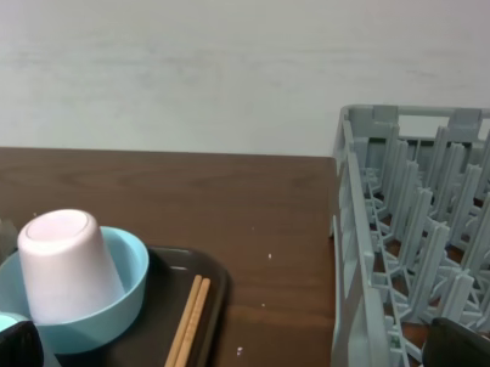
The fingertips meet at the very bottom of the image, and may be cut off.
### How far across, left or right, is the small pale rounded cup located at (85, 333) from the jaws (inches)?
3.9 to the left

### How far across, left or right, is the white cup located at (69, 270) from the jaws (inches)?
4.3 to the left

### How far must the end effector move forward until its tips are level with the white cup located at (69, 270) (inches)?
6.3

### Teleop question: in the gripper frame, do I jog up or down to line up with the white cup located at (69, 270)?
down

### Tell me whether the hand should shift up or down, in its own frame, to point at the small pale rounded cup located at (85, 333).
down

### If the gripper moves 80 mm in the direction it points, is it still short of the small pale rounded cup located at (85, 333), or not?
Yes.

